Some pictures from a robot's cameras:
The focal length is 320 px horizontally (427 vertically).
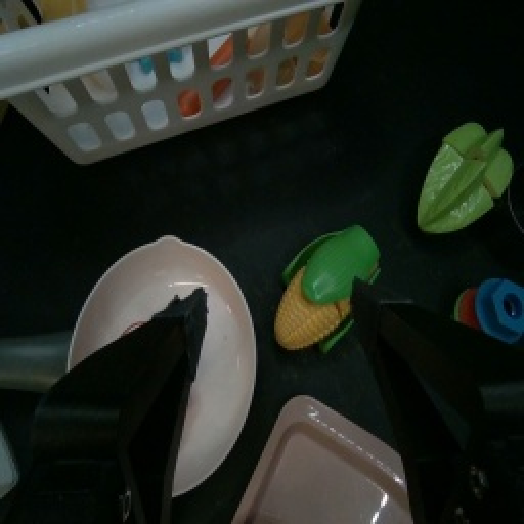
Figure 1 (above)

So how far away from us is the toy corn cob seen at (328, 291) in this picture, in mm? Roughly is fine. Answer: 207
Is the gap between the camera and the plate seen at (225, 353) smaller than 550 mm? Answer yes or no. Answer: yes
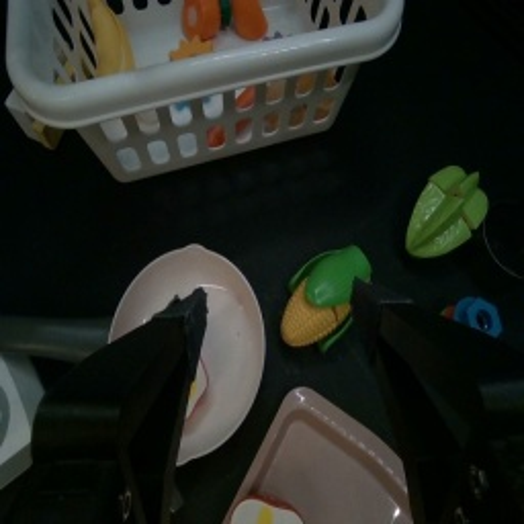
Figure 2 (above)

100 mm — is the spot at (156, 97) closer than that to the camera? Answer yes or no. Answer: no
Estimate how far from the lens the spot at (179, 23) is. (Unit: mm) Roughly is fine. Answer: 376
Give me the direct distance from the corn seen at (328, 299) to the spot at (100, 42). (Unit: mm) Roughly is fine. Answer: 295
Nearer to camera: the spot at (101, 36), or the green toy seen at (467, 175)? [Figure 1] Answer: spot at (101, 36)
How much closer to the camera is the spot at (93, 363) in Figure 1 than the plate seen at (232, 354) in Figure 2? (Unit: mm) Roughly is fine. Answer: 183
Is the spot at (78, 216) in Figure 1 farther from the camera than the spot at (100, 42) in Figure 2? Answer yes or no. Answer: no
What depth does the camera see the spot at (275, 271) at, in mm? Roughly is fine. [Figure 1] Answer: 252
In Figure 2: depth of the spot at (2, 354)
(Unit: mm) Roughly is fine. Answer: 242
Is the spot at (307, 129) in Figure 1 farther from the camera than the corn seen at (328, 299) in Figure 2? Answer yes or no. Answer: yes
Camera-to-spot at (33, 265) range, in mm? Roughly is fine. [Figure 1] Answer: 245
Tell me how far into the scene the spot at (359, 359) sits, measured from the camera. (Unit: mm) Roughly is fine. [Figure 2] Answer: 276
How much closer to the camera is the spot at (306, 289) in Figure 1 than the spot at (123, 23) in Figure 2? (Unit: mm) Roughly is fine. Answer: 152
